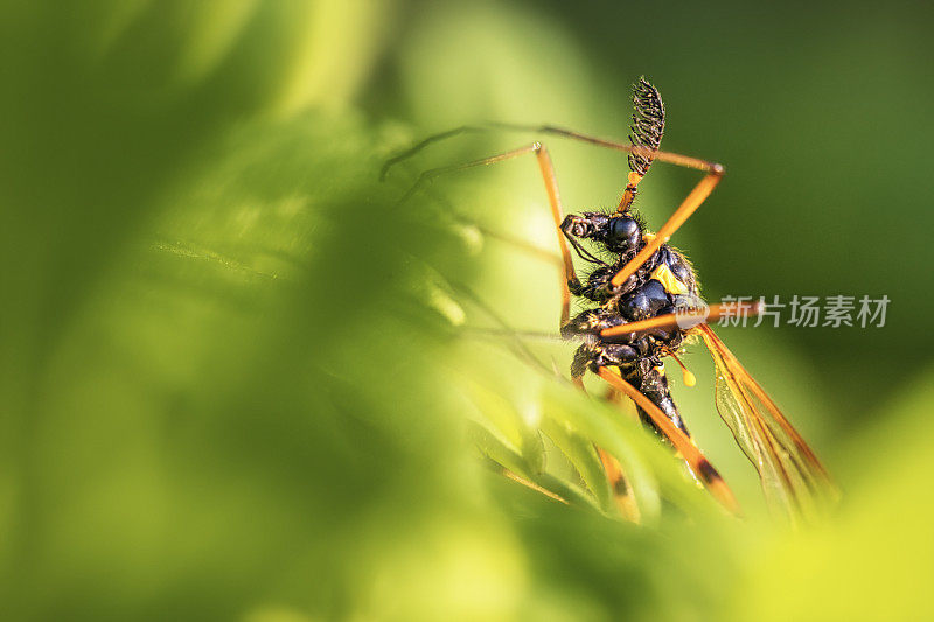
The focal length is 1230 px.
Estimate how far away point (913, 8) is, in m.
0.10
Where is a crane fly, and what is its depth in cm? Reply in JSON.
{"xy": [653, 312], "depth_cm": 6.9}
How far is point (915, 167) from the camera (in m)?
0.09
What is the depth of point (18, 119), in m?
0.04
